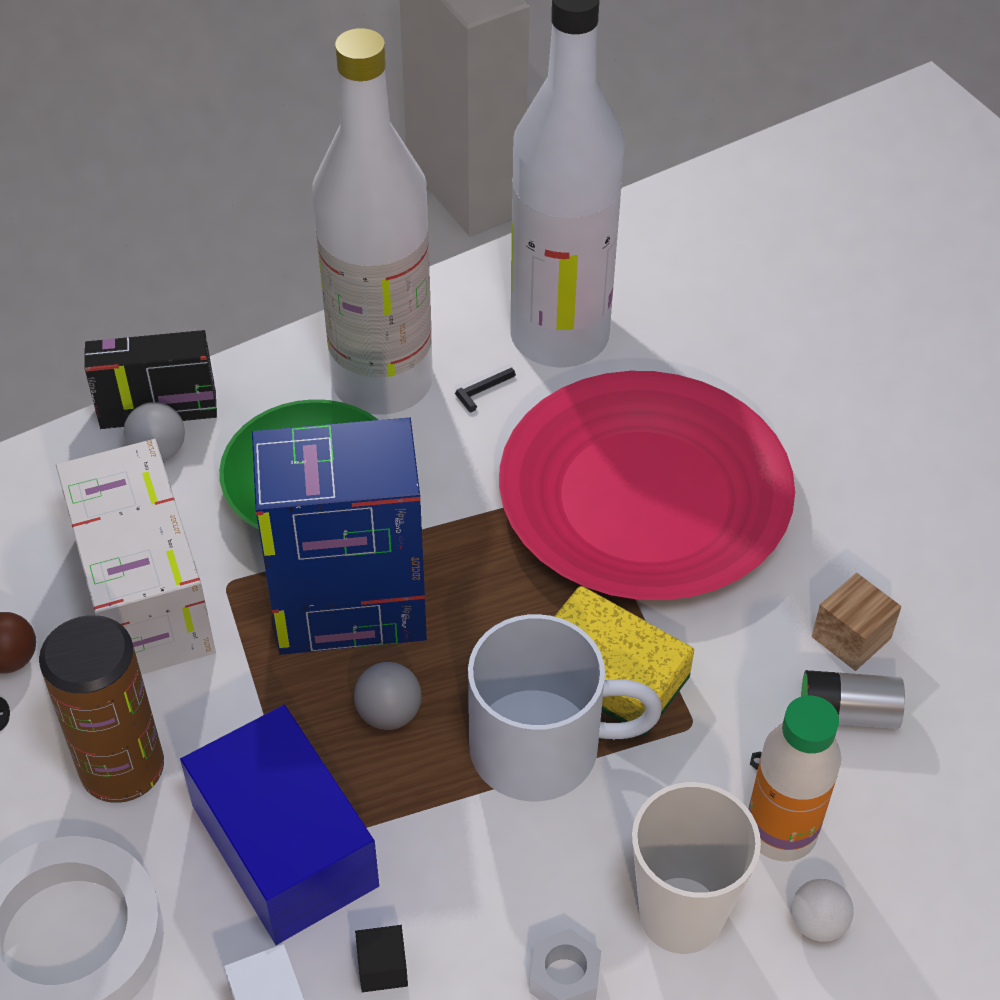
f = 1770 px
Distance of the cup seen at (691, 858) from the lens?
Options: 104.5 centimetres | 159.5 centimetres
104.5 centimetres

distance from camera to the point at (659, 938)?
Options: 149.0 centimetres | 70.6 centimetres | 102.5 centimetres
102.5 centimetres

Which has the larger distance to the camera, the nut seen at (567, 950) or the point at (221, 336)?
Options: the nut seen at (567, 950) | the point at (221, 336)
the point at (221, 336)

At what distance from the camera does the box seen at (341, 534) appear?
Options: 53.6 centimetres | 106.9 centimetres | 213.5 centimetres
106.9 centimetres

